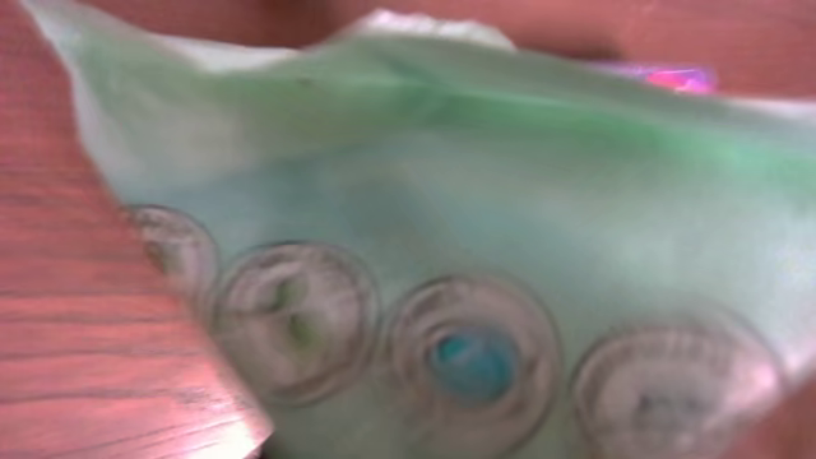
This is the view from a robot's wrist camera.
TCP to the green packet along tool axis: 11 cm
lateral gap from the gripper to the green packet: right: 3 cm
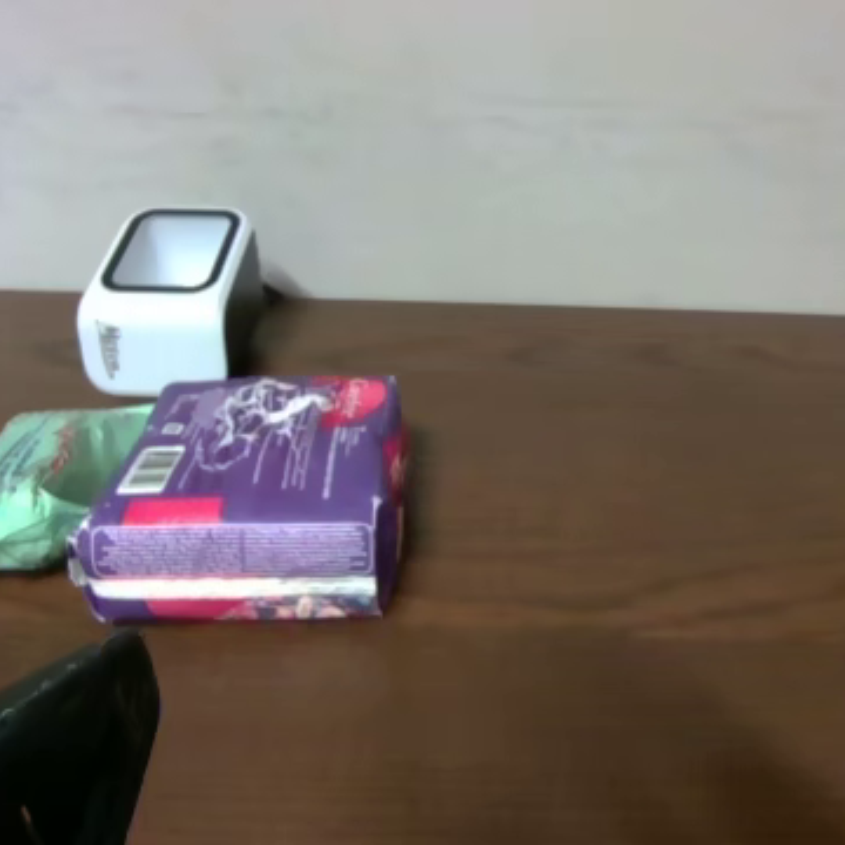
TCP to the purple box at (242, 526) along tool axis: 17 cm
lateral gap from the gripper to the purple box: left: 11 cm
